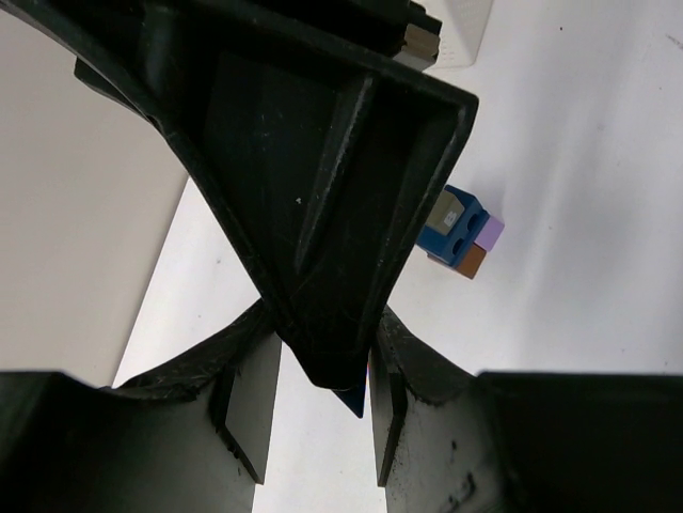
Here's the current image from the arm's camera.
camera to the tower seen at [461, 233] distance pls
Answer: Estimated at 363 mm.
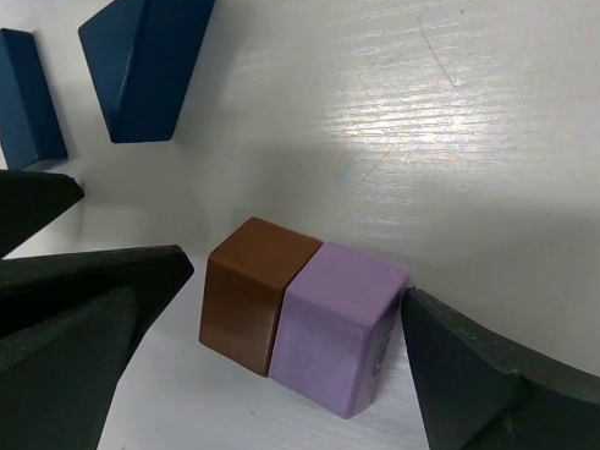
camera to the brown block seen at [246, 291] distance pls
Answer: Estimated at 150 mm.
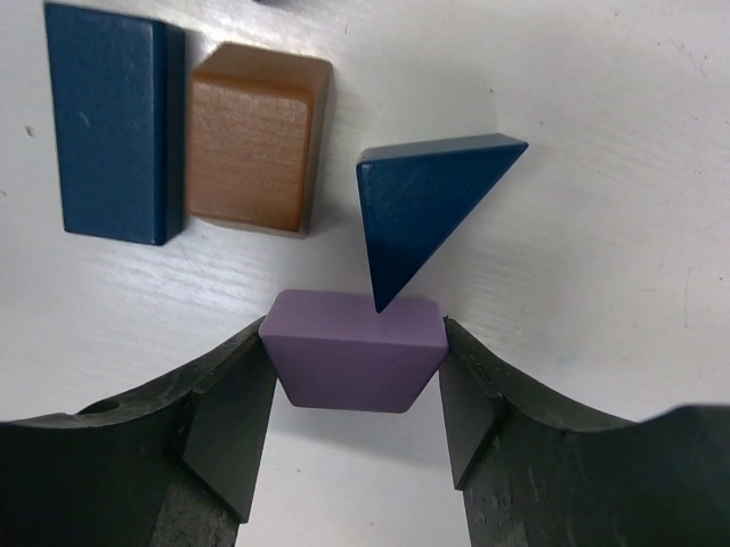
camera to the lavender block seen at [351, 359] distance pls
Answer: Estimated at 127 mm.
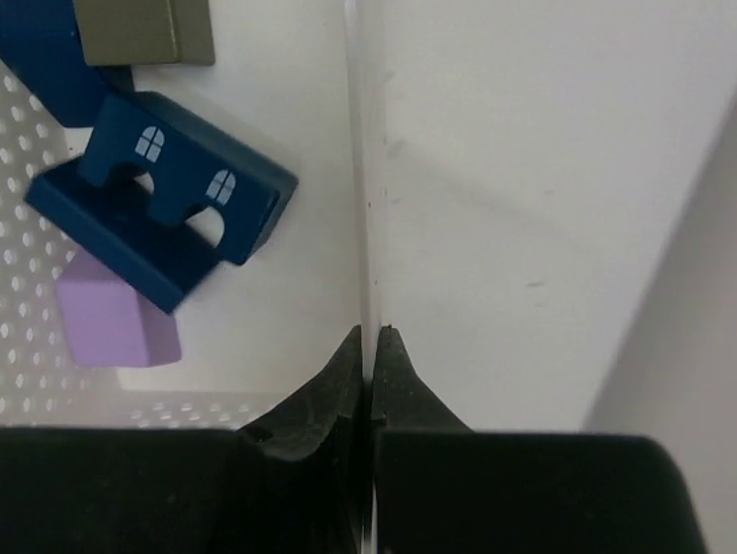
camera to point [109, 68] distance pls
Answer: Estimated at 212 mm.
